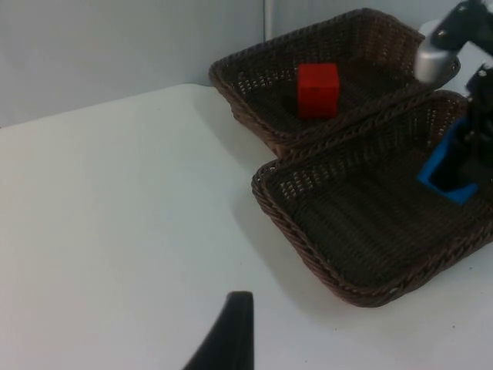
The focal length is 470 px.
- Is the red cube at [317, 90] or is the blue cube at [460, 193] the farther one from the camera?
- the red cube
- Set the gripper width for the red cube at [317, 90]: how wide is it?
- about 5.1 cm
